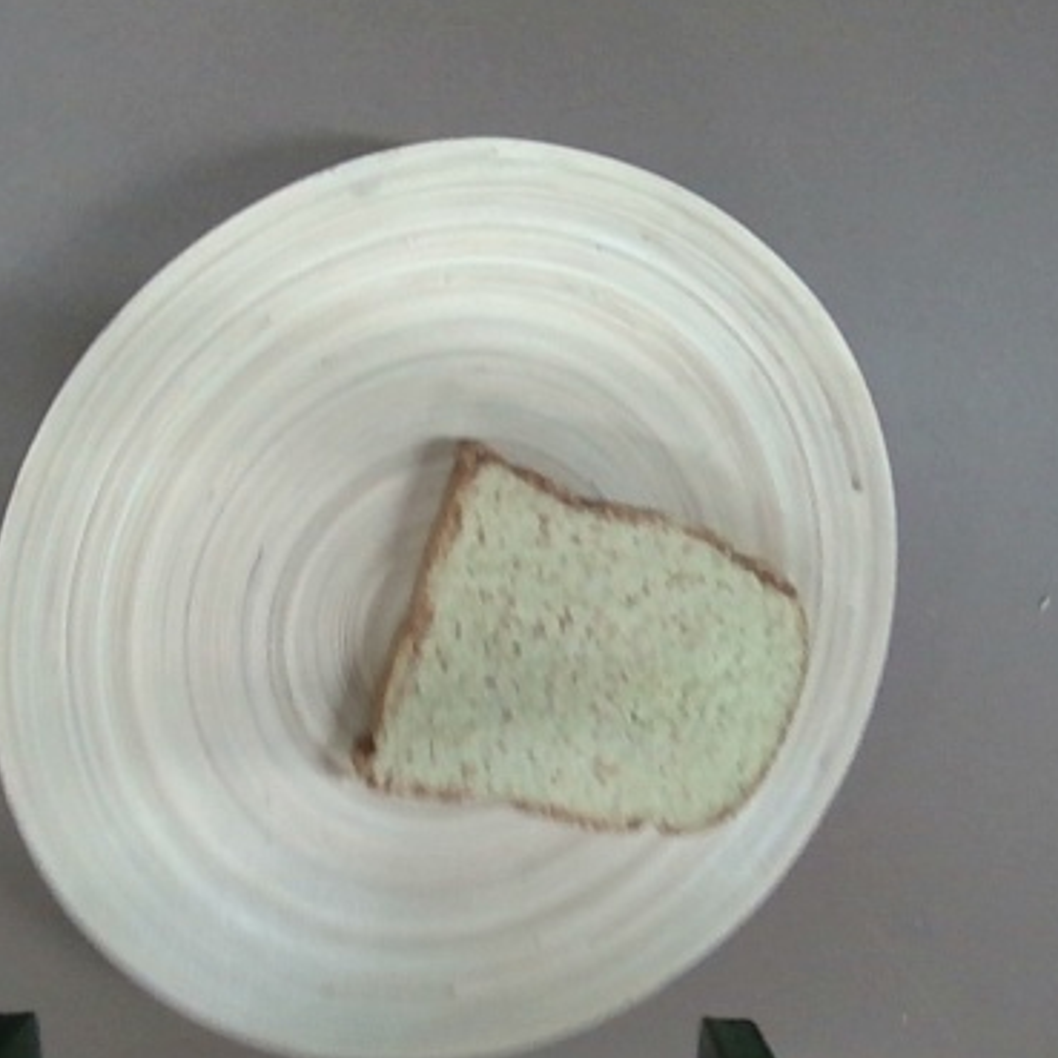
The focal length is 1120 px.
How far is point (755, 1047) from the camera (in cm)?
14.1
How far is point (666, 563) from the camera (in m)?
0.372
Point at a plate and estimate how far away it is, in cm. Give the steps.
Position in the image: (227, 537)
Opposite edges: (226, 1033), (654, 177)
Apparent span = √((654 − 226)² + (1033 − 177)²) = 957 px
Actual span ≈ 30.5 cm
Distance from the camera = focal length × actual span / apparent span = 1120 × 30.5 / 957 = 35.7 cm
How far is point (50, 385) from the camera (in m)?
0.333
